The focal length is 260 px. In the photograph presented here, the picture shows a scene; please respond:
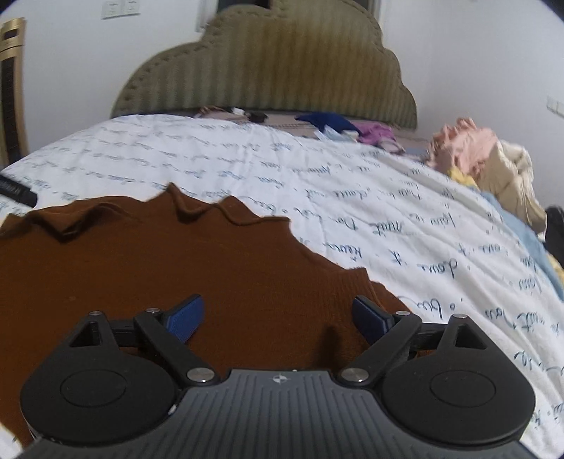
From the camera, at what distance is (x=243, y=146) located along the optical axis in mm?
471

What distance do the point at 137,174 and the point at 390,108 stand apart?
1.80 m

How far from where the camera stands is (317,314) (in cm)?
17.9

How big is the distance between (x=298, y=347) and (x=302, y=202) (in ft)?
0.72

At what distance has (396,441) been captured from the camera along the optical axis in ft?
0.11

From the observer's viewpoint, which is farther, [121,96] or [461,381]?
[121,96]

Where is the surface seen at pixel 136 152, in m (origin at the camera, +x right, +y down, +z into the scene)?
(-0.247, -0.145, 0.395)

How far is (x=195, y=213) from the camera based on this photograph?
0.848 feet

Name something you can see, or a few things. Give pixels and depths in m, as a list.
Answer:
- brown knit garment (176, 268): 0.202 m
- olive padded headboard (268, 71): 1.079 m

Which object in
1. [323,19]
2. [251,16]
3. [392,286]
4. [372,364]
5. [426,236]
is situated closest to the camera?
[372,364]

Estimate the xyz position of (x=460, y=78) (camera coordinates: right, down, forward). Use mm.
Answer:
(1393, -1208, 1376)

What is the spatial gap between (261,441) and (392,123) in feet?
6.69

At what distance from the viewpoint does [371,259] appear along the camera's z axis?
251 millimetres

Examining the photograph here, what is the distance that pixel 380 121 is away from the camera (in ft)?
5.32

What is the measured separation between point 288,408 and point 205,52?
122.6 cm

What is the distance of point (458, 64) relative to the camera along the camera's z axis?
133.9 cm

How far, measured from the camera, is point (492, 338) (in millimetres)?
163

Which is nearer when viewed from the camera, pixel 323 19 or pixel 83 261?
pixel 83 261
